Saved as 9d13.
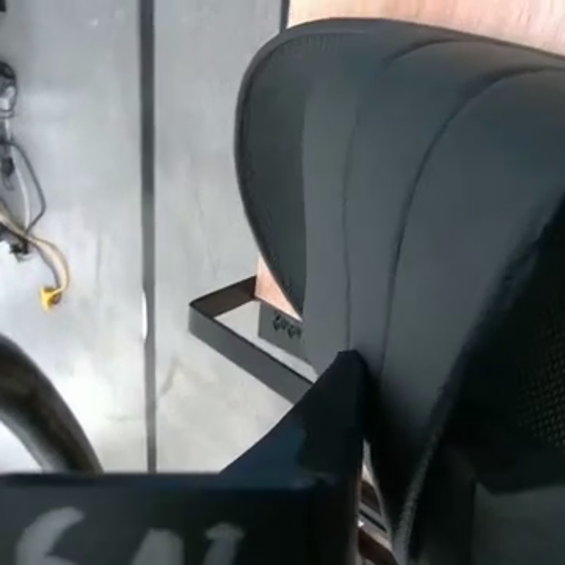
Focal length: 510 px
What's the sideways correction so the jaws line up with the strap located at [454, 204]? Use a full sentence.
Measured sideways from the fingers, the position of the strap located at [454, 204] is 0.9 centimetres to the right.
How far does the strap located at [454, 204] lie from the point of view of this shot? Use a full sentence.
The distance between the camera and the strap located at [454, 204] comes out to 7.8 centimetres.
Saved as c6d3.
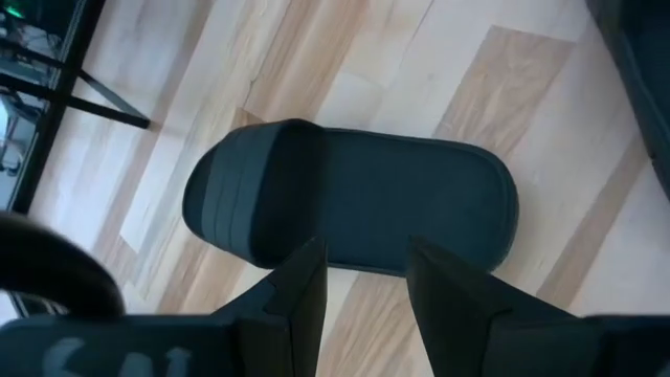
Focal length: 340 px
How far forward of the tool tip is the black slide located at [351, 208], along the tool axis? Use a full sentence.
The forward distance from the fingertips along the tool axis to the black slide located at [351, 208] is 8.7 centimetres.
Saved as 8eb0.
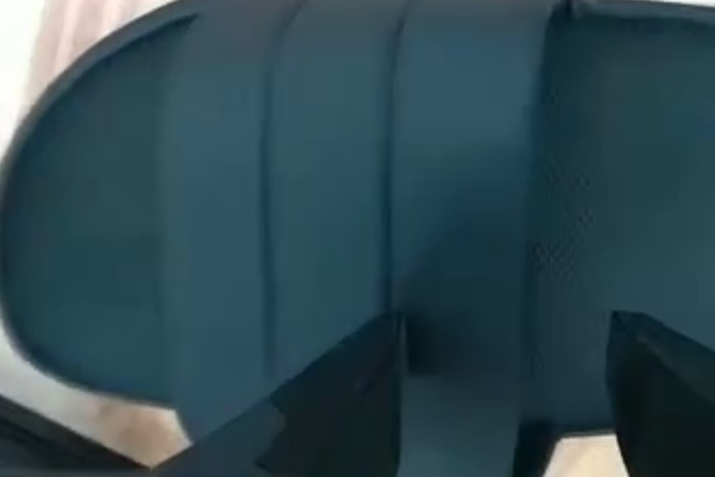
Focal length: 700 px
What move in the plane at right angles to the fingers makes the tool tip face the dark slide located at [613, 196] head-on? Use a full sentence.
To line the gripper up with the dark slide located at [613, 196], it should move 2.0 centimetres to the right and 1.7 centimetres up.
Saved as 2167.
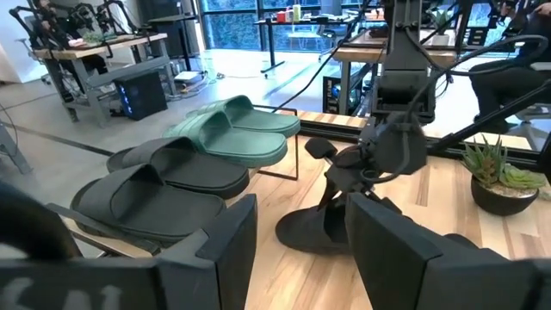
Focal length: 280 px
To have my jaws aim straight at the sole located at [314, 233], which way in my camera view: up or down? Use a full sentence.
In the camera picture, the vertical way to aim at the sole located at [314, 233] is down.
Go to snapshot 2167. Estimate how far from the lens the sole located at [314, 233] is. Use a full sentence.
The estimated depth of the sole located at [314, 233] from the camera is 47.5 centimetres.
